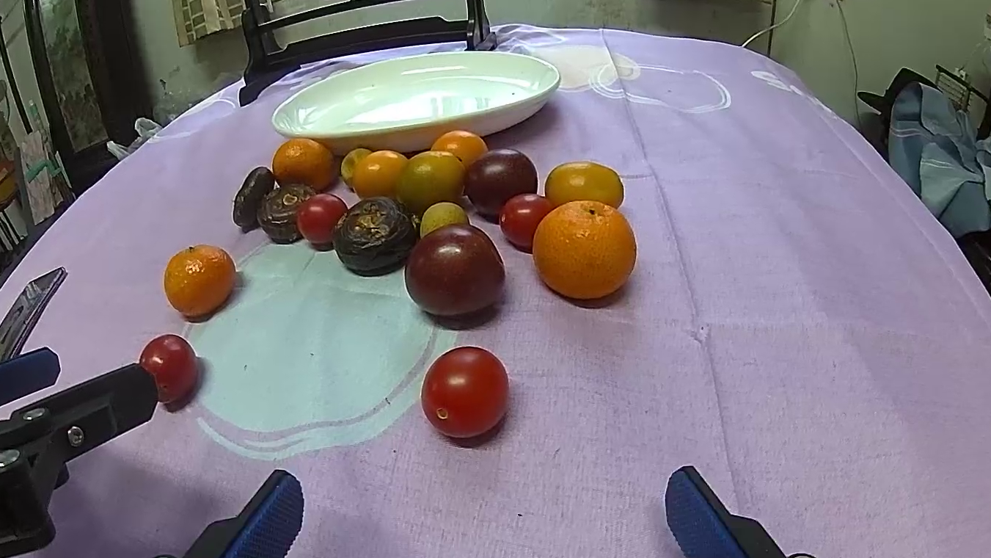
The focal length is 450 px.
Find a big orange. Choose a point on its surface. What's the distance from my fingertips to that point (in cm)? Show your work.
Where the fingertips would meet: pixel (490, 470), depth ≈ 12.9 cm
Big orange: pixel (584, 247), depth ≈ 17.7 cm
Ahead = object depth - fingertip depth = 17.7 - 12.9 = 4.8 cm
Right of the fingertips ≈ 3.8 cm
Down from the fingertips ≈ -7.6 cm
Distance = √(ahead² + right² + down²) = √(4.8² + 3.8² + (-7.6)²) = 9.8 cm
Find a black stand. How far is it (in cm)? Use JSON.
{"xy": [270, 62], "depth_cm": 53.9}
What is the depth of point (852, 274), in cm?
19.0
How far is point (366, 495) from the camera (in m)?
0.143
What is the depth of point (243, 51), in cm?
104.4
